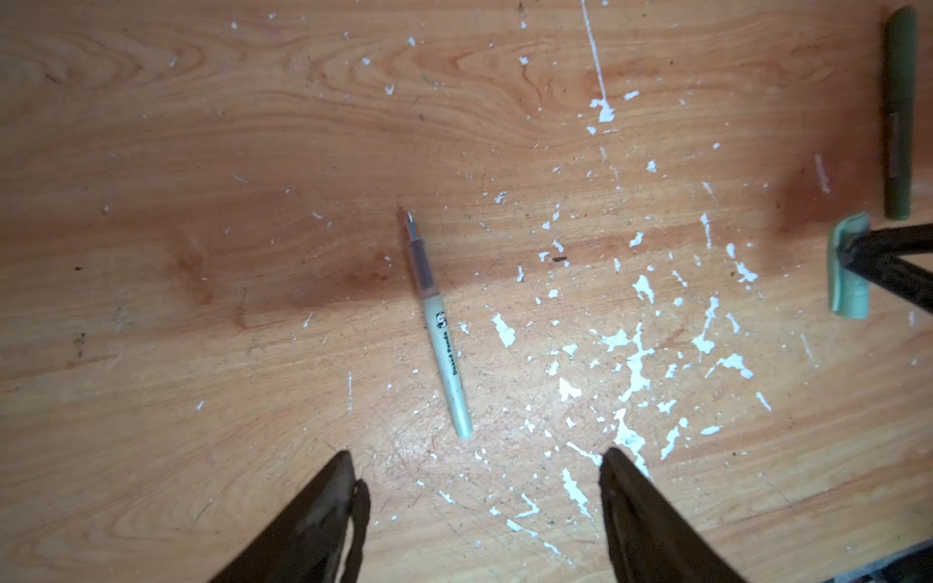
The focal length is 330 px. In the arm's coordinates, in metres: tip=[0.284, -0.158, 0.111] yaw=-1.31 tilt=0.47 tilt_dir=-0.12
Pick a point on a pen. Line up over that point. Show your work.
Pen: pixel (438, 323)
Where the gripper would land: (439, 369)
Offset right in the image ≈ -0.001 m
Offset up in the image ≈ 0.025 m
Image right, in the arm's axes = (cos(yaw), sin(yaw)) = (cos(-1.31), sin(-1.31)) = (0.258, -0.966)
Image up, in the arm's axes = (-sin(yaw), cos(yaw)) = (0.966, 0.258)
Move = offset right × image right + offset up × image up = -0.001 × (0.258, -0.966) + 0.025 × (0.966, 0.258) = (0.024, 0.007) m
Target = tip + move = (0.284, -0.158) + (0.024, 0.007) = (0.308, -0.151) m
Length of the move = √(0.024² + 0.007²) = 0.025 m
Lined up before moving (within 0.02 m)? 0.025 ≥ 0.02, so no
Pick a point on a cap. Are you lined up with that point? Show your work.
Cap: pixel (854, 299)
Where the gripper would land: (439, 369)
Offset right in the image ≈ 0.232 m
Offset up in the image ≈ 0.037 m
Image right, in the arm's axes = (cos(yaw), sin(yaw)) = (cos(-1.31), sin(-1.31)) = (0.258, -0.966)
Image up, in the arm's axes = (-sin(yaw), cos(yaw)) = (0.966, 0.258)
Move = offset right × image right + offset up × image up = 0.232 × (0.258, -0.966) + 0.037 × (0.966, 0.258) = (0.096, -0.215) m
Target = tip + move = (0.284, -0.158) + (0.096, -0.215) = (0.380, -0.373) m
Length of the move = √(0.096² + (-0.215)²) = 0.235 m
Lined up (within 0.02 m)? 0.235 ≥ 0.02, so no
